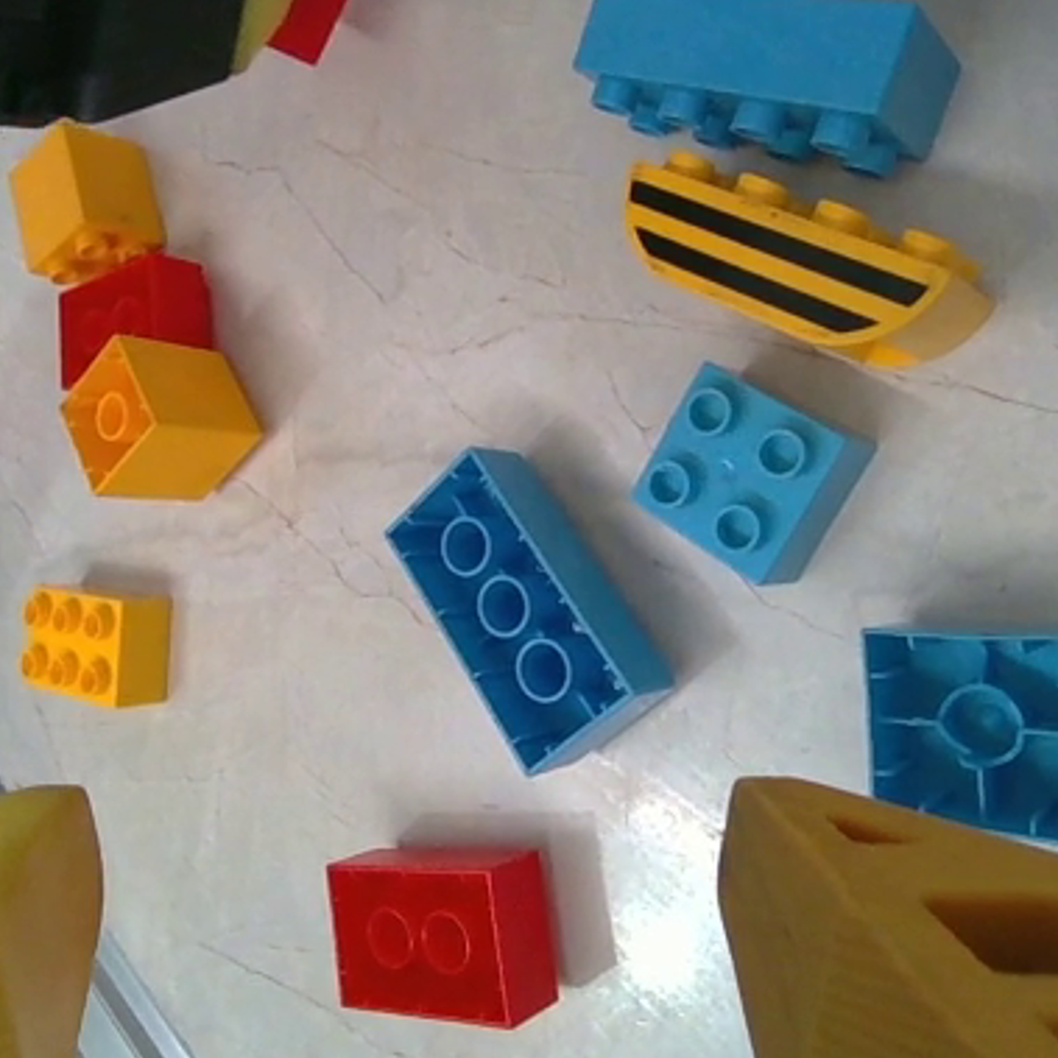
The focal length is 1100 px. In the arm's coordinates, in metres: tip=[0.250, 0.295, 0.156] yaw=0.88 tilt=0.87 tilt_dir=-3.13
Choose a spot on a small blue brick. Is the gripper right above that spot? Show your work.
Small blue brick: at (981, 718)
Where the gripper would land: (876, 710)
Gap right in the image ≈ 0.020 m
Gap up in the image ≈ 0.001 m
Image right, in the arm's axes = (cos(yaw), sin(yaw)) = (cos(0.88), sin(0.88)) = (0.637, 0.771)
Image up, in the arm's axes = (-sin(yaw), cos(yaw)) = (-0.771, 0.637)
Move = gap right * image right + gap up * image up = 0.020 * (0.637, 0.771) + 0.001 * (-0.771, 0.637) = (0.012, 0.016) m
Target = tip + move = (0.250, 0.295) + (0.012, 0.016) = (0.262, 0.311) m
Length of the move = sqrt(0.012^2 + 0.016^2) = 0.02000 m
Lined up (within 0.02 m)? 0.02000 >= 0.02, so no
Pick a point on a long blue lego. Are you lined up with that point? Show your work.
Long blue lego: at (559, 662)
Where the gripper would land: (876, 710)
Gap right in the image ≈ -0.060 m
Gap up in the image ≈ 0.009 m
Image right, in the arm's axes = (cos(yaw), sin(yaw)) = (cos(0.88), sin(0.88)) = (0.637, 0.771)
Image up, in the arm's axes = (-sin(yaw), cos(yaw)) = (-0.771, 0.637)
Move = gap right * image right + gap up * image up = -0.060 * (0.637, 0.771) + 0.009 * (-0.771, 0.637) = (-0.045, -0.041) m
Target = tip + move = (0.250, 0.295) + (-0.045, -0.041) = (0.205, 0.254) m
Length of the move = sqrt((-0.045)^2 + (-0.041)^2) = 0.061 m
Lined up (within 0.02 m)? 0.061 >= 0.02, so no
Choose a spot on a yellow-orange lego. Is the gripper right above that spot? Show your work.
Yellow-orange lego: at (822, 274)
Where the gripper would land: (876, 710)
Gap right in the image ≈ 0.006 m (measured parallel to the ground, though from here the point appears left of the landing spot)
Gap up in the image ≈ 0.075 m
Image right, in the arm's axes = (cos(yaw), sin(yaw)) = (cos(0.88), sin(0.88)) = (0.637, 0.771)
Image up, in the arm's axes = (-sin(yaw), cos(yaw)) = (-0.771, 0.637)
Move = gap right * image right + gap up * image up = 0.006 * (0.637, 0.771) + 0.075 * (-0.771, 0.637) = (-0.054, 0.052) m
Target = tip + move = (0.250, 0.295) + (-0.054, 0.052) = (0.196, 0.347) m
Length of the move = sqrt((-0.054)^2 + 0.052^2) = 0.075 m
Lined up (within 0.02 m)? 0.075 >= 0.02, so no
